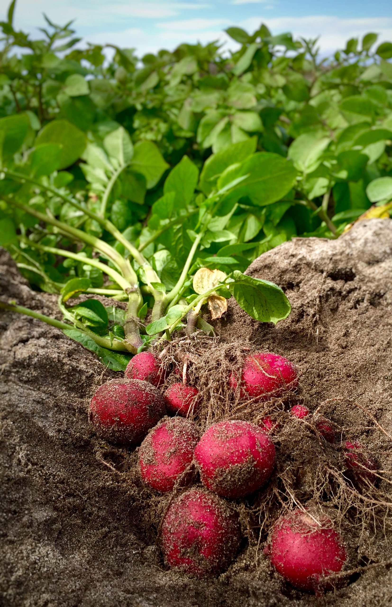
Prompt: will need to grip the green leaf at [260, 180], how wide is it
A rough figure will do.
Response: around 58 mm

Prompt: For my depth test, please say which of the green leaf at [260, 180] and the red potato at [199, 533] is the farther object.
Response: the green leaf

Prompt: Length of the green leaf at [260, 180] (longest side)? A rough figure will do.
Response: around 99 mm

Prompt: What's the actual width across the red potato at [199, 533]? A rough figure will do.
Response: around 61 mm

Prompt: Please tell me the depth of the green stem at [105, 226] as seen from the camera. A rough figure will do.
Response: around 824 mm

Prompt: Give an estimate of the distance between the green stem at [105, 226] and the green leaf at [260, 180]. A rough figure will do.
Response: around 196 mm

